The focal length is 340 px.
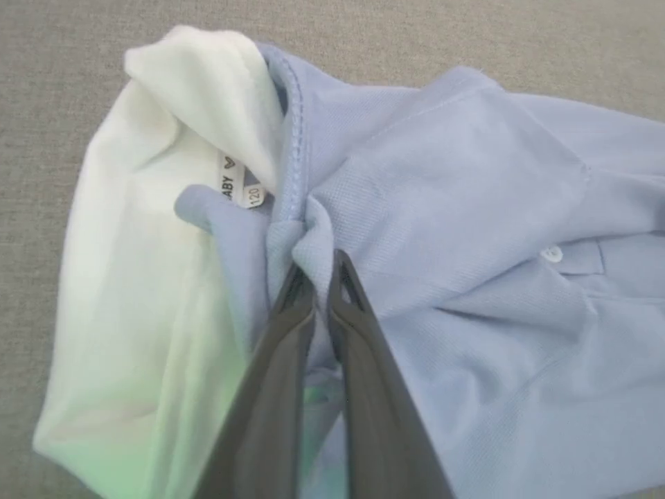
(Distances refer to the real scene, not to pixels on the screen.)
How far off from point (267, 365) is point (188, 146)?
9.7cm

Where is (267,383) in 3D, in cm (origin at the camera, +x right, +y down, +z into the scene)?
(-1.2, 2.5, 6.5)

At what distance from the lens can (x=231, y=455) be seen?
53 mm

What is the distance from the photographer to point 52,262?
0.372 ft

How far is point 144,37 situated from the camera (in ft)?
0.499

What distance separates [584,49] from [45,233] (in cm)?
33.9

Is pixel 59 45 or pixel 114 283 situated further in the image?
pixel 59 45

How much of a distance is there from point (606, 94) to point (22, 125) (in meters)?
0.329

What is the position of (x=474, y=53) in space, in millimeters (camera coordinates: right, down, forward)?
(87, -121, 211)

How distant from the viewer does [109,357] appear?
0.107 meters

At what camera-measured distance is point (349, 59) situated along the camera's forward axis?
7.13 inches

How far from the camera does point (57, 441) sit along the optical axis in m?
0.098

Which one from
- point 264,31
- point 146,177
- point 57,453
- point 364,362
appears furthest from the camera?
point 264,31

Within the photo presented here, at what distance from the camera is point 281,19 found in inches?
7.06

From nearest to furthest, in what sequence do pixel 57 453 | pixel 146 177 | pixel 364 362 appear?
pixel 364 362 → pixel 57 453 → pixel 146 177

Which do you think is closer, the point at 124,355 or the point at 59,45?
the point at 124,355

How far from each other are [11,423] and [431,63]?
0.249 m

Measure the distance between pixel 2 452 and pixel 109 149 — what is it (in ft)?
0.344

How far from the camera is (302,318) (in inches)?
3.20

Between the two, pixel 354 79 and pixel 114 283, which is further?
pixel 354 79

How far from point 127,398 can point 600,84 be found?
1.050 feet

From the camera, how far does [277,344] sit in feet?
0.240

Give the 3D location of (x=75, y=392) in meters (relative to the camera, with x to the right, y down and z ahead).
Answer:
(-0.081, 0.045, 0.102)
